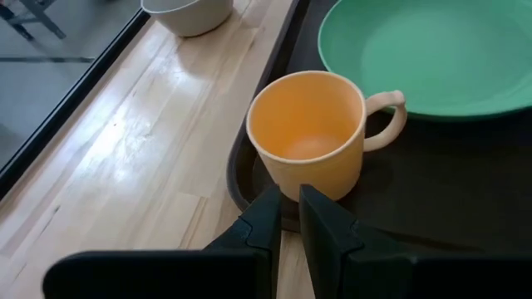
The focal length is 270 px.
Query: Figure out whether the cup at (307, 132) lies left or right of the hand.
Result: right
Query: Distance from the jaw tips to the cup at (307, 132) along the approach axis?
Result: 152 millimeters
